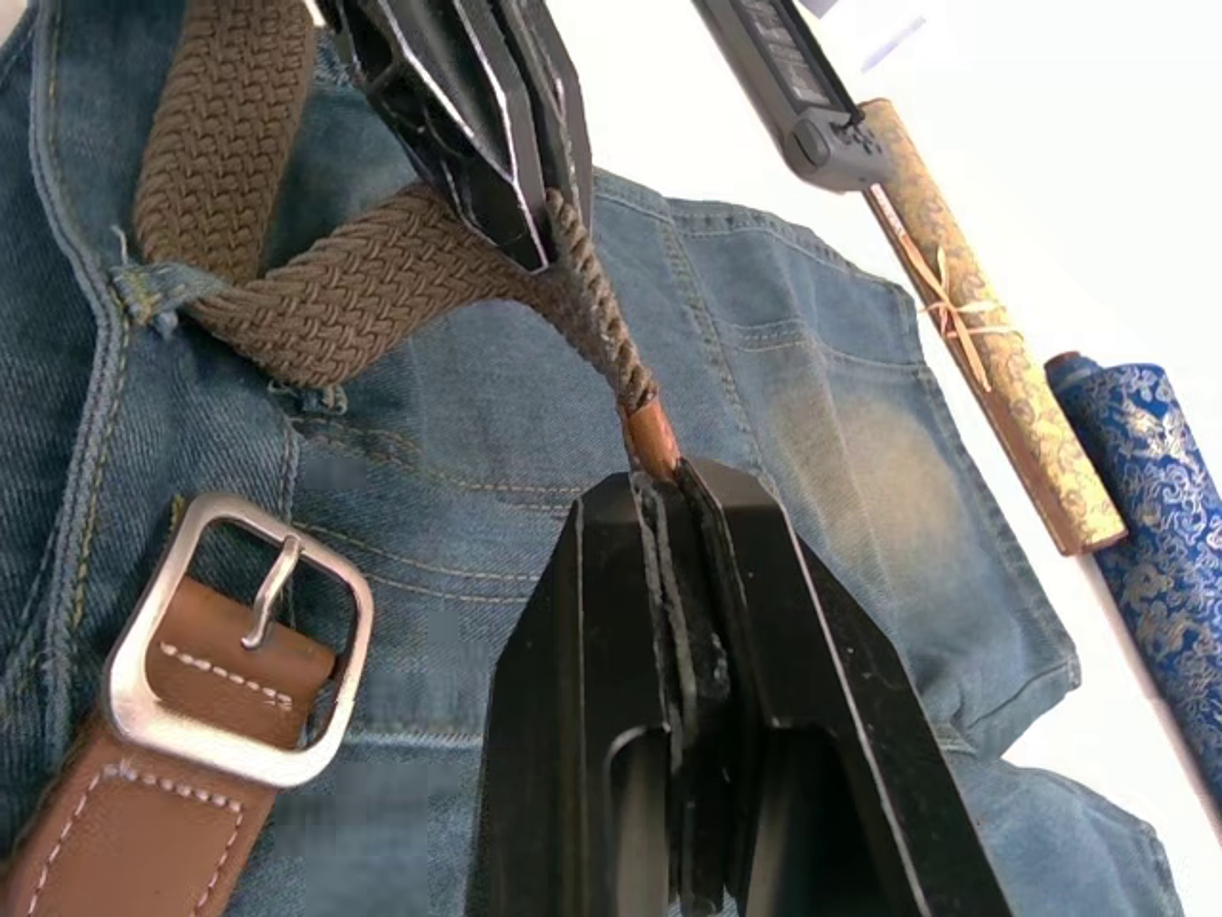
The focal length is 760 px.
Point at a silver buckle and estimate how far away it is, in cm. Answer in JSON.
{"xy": [138, 715], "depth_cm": 11.2}
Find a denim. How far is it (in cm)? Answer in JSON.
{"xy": [440, 469], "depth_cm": 20.4}
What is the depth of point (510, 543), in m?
0.202
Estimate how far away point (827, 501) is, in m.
0.331
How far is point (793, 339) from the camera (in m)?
0.376
